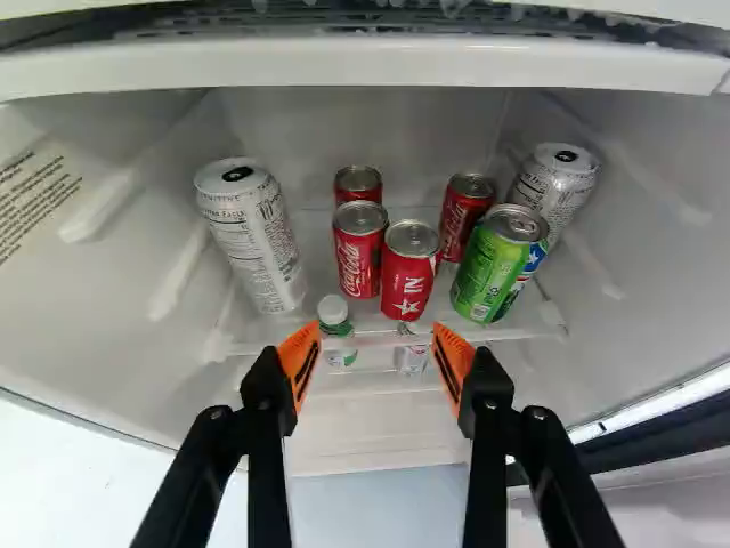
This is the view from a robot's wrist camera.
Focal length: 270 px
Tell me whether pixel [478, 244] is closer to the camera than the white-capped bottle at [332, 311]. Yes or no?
Yes.
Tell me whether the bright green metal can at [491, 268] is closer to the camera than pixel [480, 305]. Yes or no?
Yes.
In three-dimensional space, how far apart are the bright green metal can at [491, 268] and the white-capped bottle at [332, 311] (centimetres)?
Around 20.5 cm.
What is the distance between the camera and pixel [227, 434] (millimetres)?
Around 113 mm.
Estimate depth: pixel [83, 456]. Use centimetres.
Around 53.9 cm.
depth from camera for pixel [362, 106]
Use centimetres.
Around 36.7 cm.
